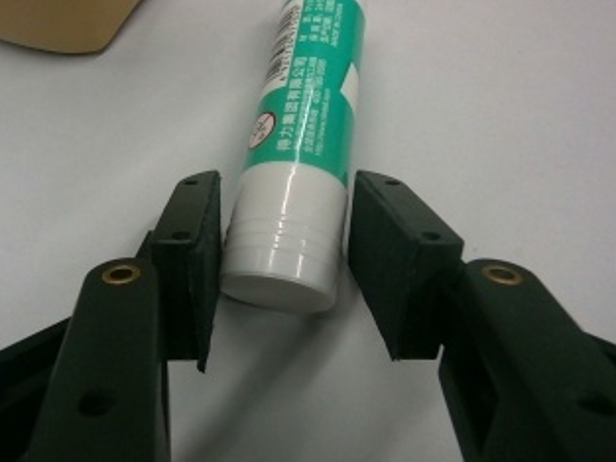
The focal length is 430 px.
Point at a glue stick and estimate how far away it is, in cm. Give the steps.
Pixel: (282, 254)
Edges: (250, 139), (349, 154)
Span in pixels = sqrt((349 - 250)**2 + (154 - 139)**2) = 100 px
Physical span ~ 2.2 cm
Distance from the camera = focal length * physical span / span in pixels = 430 * 2.2 / 100 = 9.5 cm
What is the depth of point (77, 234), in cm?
10.9
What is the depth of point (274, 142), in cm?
9.7
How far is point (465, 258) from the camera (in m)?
0.111
